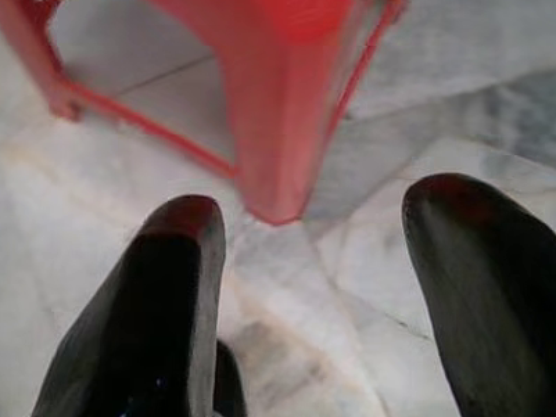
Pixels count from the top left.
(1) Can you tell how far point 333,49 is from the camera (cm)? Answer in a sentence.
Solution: The camera is separated from point 333,49 by 25.9 cm.
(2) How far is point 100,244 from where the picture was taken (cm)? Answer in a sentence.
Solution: In camera coordinates, point 100,244 has a depth of 64.5 cm.
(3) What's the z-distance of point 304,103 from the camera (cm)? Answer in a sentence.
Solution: The camera sees point 304,103 at a depth of 31.2 cm.
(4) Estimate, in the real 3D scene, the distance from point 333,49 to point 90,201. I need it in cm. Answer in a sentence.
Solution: The straight-line distance between point 333,49 and point 90,201 is 46.7 cm.
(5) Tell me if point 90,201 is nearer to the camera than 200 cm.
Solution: Yes
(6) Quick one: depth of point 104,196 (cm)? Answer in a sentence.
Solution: Point 104,196 appears at a camera distance of 65.1 cm.
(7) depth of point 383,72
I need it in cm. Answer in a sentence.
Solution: Point 383,72 sits 68.9 cm from the camera.
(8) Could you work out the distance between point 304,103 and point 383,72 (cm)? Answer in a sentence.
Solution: As the crow flies, point 304,103 to point 383,72 is 40.7 cm.
